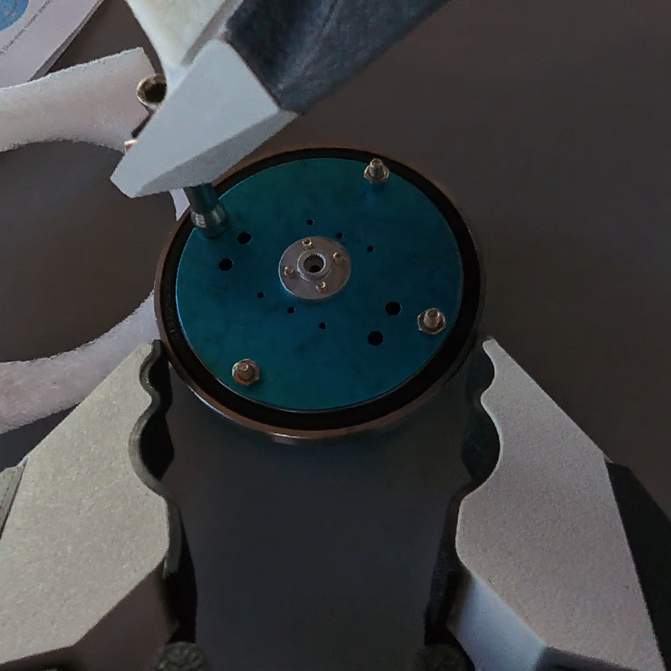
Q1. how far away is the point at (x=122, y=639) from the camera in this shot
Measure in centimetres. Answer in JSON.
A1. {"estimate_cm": 6.2}

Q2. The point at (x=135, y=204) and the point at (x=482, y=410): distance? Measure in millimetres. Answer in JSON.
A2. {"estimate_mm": 150}

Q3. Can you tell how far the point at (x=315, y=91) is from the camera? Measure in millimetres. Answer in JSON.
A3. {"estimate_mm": 73}

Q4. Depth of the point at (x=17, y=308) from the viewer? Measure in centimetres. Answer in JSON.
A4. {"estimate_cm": 17.4}

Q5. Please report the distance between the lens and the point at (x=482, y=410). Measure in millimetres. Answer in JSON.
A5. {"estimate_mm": 102}

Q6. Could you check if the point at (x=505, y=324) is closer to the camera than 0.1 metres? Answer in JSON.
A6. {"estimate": false}

